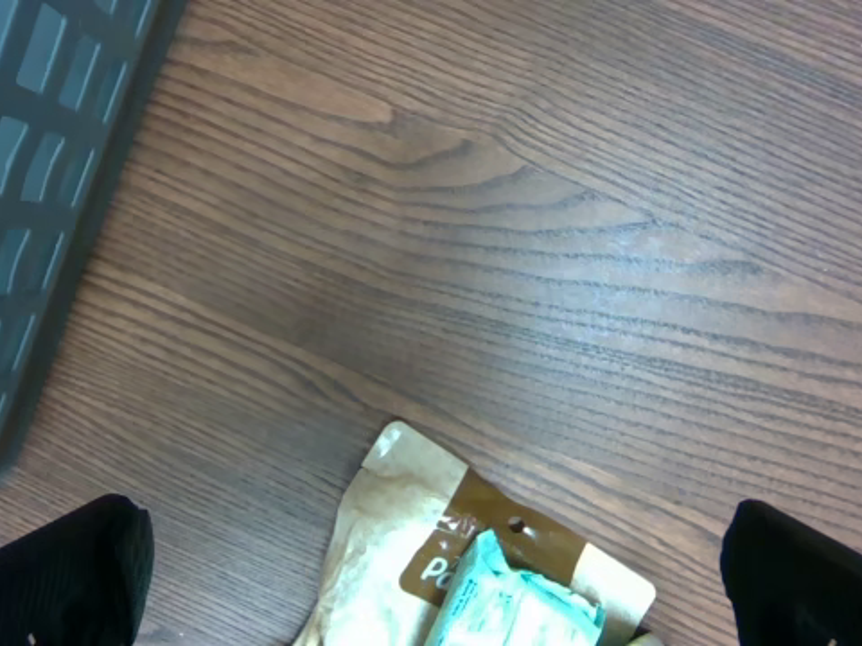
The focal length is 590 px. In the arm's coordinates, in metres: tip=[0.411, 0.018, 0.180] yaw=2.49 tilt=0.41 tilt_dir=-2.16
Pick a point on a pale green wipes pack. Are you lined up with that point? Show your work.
Pale green wipes pack: pixel (505, 609)
Spot straight below the gripper: (431, 377)
Offset right in the image ≈ 0.033 m
Offset up in the image ≈ -0.097 m
Image right, in the arm's axes = (cos(yaw), sin(yaw)) = (cos(2.49), sin(2.49)) = (-0.795, 0.606)
Image up, in the arm's axes = (-sin(yaw), cos(yaw)) = (-0.606, -0.795)
Move = offset right × image right + offset up × image up = 0.033 × (-0.795, 0.606) + (-0.097) × (-0.606, -0.795) = (0.033, 0.097) m
New position = tip + move = (0.411, 0.018) + (0.033, 0.097) = (0.444, 0.115) m
Length of the move = √(0.033² + 0.097²) = 0.102 m
Lined up (within 0.02 m)? 0.102 ≥ 0.02, so no
